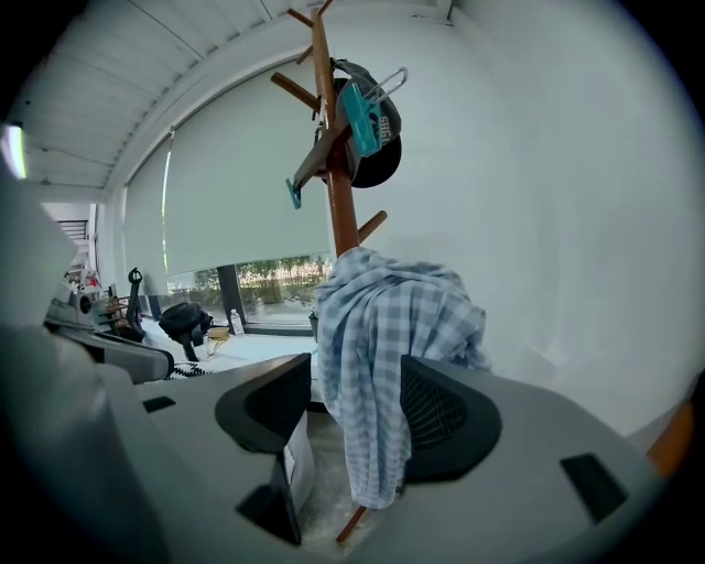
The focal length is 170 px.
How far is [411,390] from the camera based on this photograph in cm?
7.8

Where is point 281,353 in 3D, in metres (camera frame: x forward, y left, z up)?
(0.876, 0.410, -0.448)

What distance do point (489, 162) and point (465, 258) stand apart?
1.499ft

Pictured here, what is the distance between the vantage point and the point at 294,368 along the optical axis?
7.4 centimetres

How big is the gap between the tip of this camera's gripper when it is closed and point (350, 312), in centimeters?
5.8

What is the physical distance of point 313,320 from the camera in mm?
950

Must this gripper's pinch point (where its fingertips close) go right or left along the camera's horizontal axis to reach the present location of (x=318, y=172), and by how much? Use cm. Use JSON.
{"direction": "left", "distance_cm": 4.1}

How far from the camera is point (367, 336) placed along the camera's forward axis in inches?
6.04

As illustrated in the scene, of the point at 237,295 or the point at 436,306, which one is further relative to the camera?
the point at 237,295

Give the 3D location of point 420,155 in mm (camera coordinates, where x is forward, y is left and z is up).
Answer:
(575, -282, 498)

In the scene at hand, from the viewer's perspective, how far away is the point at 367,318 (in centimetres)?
15.4

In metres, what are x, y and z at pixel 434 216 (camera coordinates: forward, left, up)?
(0.602, -0.327, 0.236)

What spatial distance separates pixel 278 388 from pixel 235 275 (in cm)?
138.1

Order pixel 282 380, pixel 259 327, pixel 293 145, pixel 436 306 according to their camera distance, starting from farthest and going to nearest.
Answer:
pixel 259 327, pixel 293 145, pixel 436 306, pixel 282 380

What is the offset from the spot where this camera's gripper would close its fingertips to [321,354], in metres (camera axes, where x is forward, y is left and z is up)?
(0.041, 0.022, -0.021)

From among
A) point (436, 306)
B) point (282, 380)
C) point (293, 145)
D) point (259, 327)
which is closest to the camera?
point (282, 380)

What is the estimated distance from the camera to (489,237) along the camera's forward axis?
0.571m

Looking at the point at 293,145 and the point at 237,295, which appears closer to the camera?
the point at 293,145

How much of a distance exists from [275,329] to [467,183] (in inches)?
54.60

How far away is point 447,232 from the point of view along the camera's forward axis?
23.68 inches

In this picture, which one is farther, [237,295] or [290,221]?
[237,295]

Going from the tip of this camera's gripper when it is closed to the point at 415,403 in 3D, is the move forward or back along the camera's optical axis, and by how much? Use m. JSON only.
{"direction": "back", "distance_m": 0.034}

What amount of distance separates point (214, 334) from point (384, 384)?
1457mm

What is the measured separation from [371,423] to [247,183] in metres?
1.252

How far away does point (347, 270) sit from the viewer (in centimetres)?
18.8

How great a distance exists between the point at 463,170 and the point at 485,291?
524 millimetres

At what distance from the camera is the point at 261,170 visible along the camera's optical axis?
0.856m
